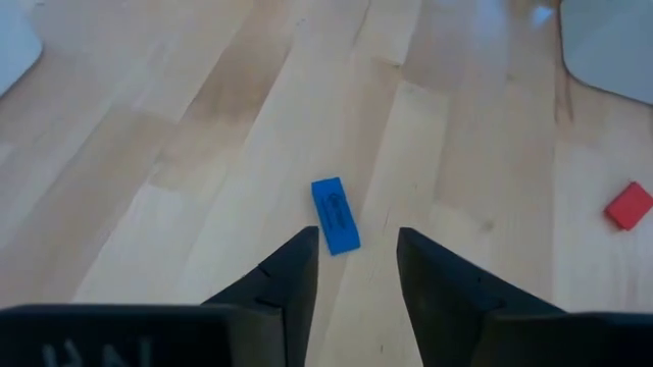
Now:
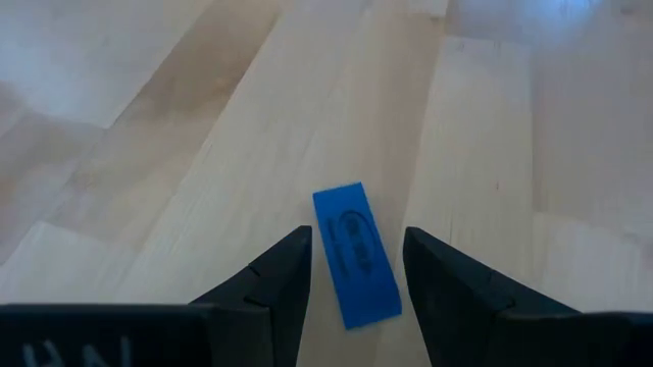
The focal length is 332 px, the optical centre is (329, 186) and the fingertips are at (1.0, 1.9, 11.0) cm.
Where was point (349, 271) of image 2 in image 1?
[333, 226]
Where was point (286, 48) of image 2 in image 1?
[297, 76]
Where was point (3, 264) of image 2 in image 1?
[125, 212]
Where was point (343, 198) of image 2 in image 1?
[329, 186]
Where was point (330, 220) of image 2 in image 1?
[322, 198]
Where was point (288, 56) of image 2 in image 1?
[298, 83]
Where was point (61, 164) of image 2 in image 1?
[150, 146]
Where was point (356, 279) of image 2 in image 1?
[336, 230]
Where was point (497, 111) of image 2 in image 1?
[425, 138]
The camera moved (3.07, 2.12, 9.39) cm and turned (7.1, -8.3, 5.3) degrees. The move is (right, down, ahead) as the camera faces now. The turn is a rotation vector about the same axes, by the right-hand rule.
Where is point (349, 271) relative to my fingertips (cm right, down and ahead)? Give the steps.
In image 1: (333, 226)
Lens distortion: small
Without the rotation = (333, 226) rotated by (-7.1, 8.3, -5.3) degrees = (388, 267)
Shift in x = 388 - 349 = 39 px
Pixels from centre = 388 - 329 = 59 px
Depth = (focal length × move right - pixels from centre × move ahead) / shift = (332 × 3.07 - 59 × 9.39) / 39 = (1019.24 - 554.01) / 39 = 465.23 / 39 = 11.9 cm
Right of the camera = (x - centre x) × depth / focal length = (349 - 329) × 11.9 / 332 = 0.7 cm
Down from the camera = (y - centre y) × depth / focal length = (271 - 186) × 11.9 / 332 = 3.0 cm
Offset = (right, down, depth) - fingertips = (0.7, 3.0, 11.9) - (1.0, 1.9, 11.0) = (-0.3, 1.1, 0.9) cm
Is that point where the fingertips would close? maybe
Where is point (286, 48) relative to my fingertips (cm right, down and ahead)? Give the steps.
In image 1: (297, 76)
Lens distortion: small
Without the rotation = (297, 76) rotated by (-7.1, 8.3, -5.3) degrees = (338, 122)
Shift in y = 122 - 48 = 74 px
Pixels from centre = 122 - 186 = -64 px
Depth = (focal length × move down - pixels from centre × move ahead) / shift = (332 × 2.12 - (-64) × 9.39) / 74 = (703.84 - (-600.96)) / 74 = 1304.8 / 74 = 17.6 cm
Right of the camera = (x - centre x) × depth / focal length = (286 - 329) × 17.6 / 332 = -2.3 cm
Down from the camera = (y - centre y) × depth / focal length = (48 - 186) × 17.6 / 332 = -7.3 cm
Offset = (right, down, depth) - fingertips = (-2.3, -7.3, 17.6) - (1.0, 1.9, 11.0) = (-3.3, -9.2, 6.6) cm
Is that point where the fingertips would close? no
